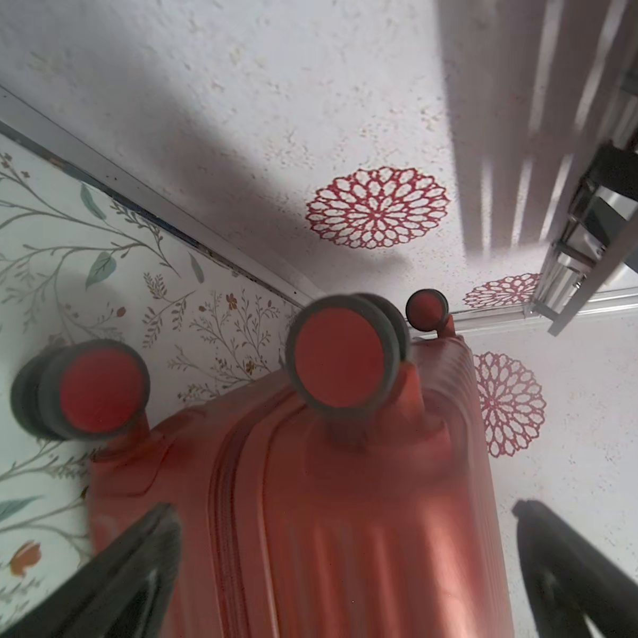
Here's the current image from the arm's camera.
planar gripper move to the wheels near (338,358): left 0.3 inches / up 0.1 inches
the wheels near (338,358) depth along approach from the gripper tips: 2.7 inches
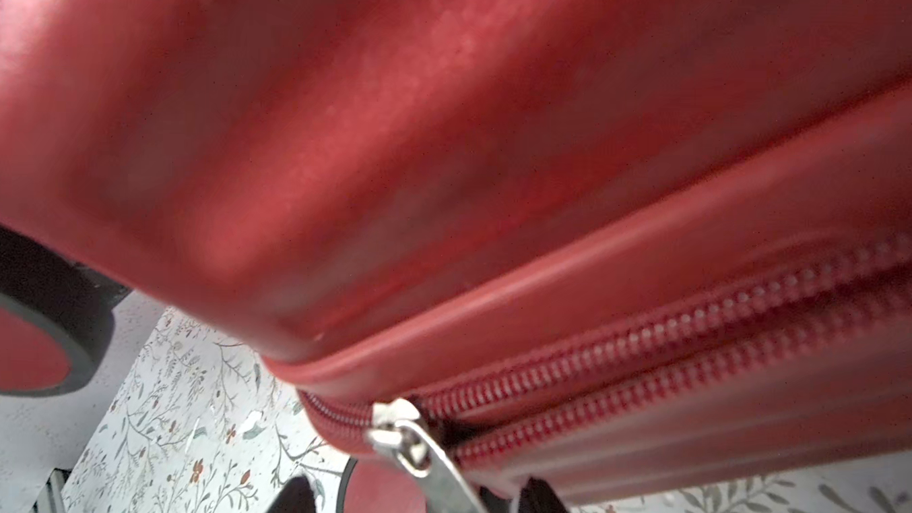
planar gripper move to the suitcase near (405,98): left 0.1 inches / up 3.2 inches
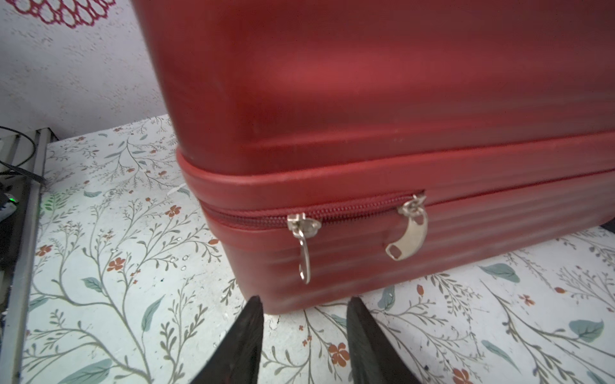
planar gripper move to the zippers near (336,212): right 0.5 inches / up 1.4 inches
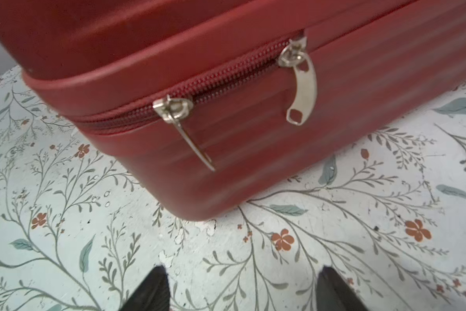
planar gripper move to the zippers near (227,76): left 0.3 inches / up 2.4 inches
